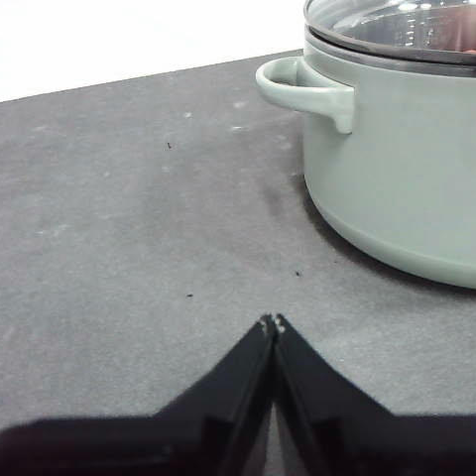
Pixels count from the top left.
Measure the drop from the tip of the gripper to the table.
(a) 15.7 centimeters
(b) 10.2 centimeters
(b)
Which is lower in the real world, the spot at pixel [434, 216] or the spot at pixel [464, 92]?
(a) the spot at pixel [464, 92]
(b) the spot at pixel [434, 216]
(b)
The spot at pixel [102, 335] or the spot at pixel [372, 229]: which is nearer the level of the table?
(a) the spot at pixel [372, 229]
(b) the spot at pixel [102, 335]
(b)
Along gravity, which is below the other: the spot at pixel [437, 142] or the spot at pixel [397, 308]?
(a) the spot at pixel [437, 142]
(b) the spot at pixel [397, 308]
(b)
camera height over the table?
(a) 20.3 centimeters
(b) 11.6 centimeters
(a)
